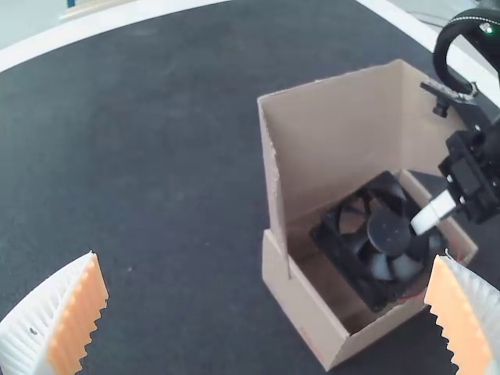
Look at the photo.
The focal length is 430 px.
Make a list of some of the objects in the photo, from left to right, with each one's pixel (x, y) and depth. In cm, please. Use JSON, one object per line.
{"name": "cardboard box", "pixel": [323, 140], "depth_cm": 37.2}
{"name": "black computer fan", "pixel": [369, 237], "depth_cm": 34.6}

